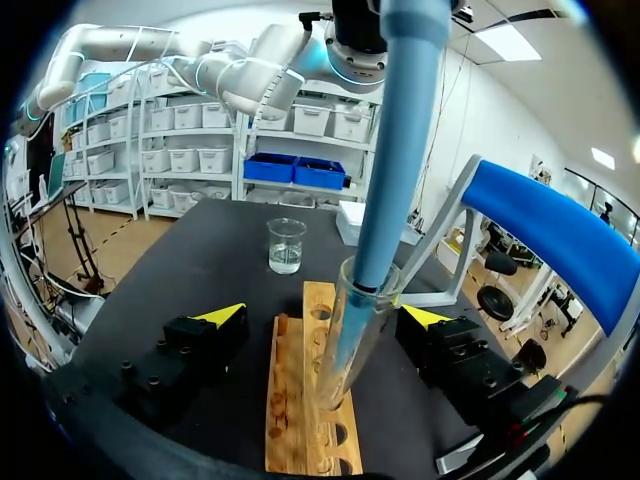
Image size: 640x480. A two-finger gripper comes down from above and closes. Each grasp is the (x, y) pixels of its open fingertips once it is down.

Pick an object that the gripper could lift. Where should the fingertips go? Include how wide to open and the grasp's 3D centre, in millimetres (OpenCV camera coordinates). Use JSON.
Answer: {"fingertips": [[260, 239], [310, 243]], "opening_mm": 88, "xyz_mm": [-68, 13, 364]}

